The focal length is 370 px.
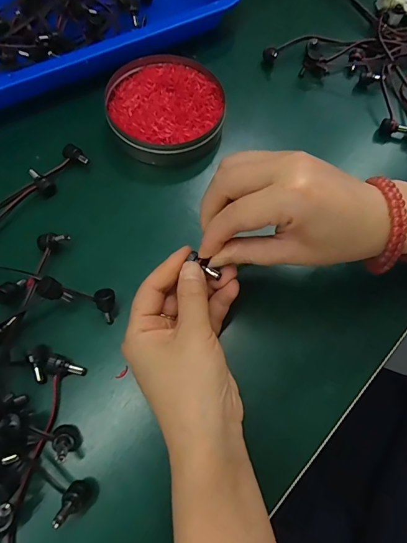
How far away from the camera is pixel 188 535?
17.5 centimetres

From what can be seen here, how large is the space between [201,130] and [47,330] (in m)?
0.194

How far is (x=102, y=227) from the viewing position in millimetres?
285

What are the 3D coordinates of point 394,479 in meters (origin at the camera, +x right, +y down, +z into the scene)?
(0.154, 0.168, 0.297)

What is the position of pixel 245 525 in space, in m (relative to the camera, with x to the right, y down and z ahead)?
(0.020, 0.121, 0.177)

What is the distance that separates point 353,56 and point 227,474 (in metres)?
0.385

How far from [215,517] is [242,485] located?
0.021 m

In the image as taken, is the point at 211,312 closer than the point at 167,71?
Yes

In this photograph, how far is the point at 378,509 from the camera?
286mm

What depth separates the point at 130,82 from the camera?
32.1 centimetres

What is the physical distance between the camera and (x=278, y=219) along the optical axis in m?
0.184

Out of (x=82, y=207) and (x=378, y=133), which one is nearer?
(x=82, y=207)

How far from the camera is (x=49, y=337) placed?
24.8cm

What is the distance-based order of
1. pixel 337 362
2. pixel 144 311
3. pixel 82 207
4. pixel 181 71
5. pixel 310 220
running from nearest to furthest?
pixel 310 220 → pixel 144 311 → pixel 337 362 → pixel 82 207 → pixel 181 71

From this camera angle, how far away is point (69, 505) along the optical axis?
0.632ft

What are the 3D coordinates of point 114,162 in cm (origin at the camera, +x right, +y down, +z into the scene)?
(-7.4, -9.1, 30.4)

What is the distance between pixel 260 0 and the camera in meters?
0.469

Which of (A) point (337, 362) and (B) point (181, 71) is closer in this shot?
(A) point (337, 362)

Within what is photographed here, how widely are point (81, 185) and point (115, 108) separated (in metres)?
0.075

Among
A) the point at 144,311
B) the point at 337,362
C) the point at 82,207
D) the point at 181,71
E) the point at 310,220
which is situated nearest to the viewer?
the point at 310,220

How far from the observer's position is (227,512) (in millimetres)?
175

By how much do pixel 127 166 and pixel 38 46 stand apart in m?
0.143

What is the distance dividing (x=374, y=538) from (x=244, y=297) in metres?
0.204
